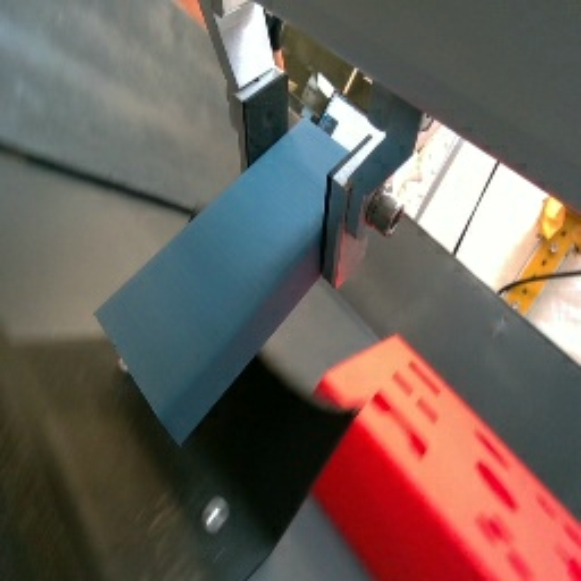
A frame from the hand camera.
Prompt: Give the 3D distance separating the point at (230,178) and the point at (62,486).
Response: Around 40.7 cm.

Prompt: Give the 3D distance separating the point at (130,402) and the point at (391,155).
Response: Around 14.5 cm.

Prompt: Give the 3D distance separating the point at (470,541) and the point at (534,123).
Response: Around 18.5 cm.

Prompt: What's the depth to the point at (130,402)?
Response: Around 17.2 cm.

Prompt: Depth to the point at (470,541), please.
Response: Around 18.5 cm.

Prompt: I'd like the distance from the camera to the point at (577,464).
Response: Around 44.0 cm.

